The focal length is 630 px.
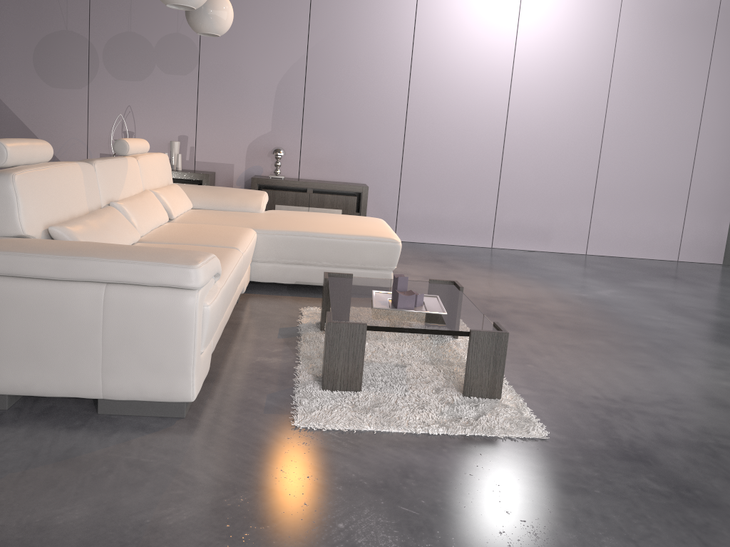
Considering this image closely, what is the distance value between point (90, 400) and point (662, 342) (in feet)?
9.56

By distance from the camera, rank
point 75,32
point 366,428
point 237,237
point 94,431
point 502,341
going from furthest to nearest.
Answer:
1. point 75,32
2. point 237,237
3. point 502,341
4. point 366,428
5. point 94,431

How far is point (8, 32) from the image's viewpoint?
575 centimetres

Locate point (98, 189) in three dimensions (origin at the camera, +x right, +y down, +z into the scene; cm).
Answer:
(-126, -25, 299)

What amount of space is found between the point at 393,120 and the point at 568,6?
201cm

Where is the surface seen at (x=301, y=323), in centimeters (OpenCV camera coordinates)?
(-33, 42, 329)

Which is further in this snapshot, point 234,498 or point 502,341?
point 502,341

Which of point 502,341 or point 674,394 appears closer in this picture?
point 502,341

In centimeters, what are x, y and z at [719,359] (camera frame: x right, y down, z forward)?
(184, 61, 328)

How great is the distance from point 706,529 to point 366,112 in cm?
494

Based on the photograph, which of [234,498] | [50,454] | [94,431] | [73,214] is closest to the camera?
[234,498]

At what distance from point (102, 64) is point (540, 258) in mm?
4499

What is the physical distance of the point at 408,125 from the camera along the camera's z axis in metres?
6.17

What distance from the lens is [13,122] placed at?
588cm

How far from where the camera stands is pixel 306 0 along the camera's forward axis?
19.4ft

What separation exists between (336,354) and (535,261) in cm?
389

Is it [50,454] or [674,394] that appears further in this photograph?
[674,394]

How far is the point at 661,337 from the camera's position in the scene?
11.9 ft

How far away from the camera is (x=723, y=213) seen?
21.6ft

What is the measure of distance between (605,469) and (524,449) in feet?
0.83

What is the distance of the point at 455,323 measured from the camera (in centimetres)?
254

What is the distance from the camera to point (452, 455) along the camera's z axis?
2006 millimetres

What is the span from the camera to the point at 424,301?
2.80m
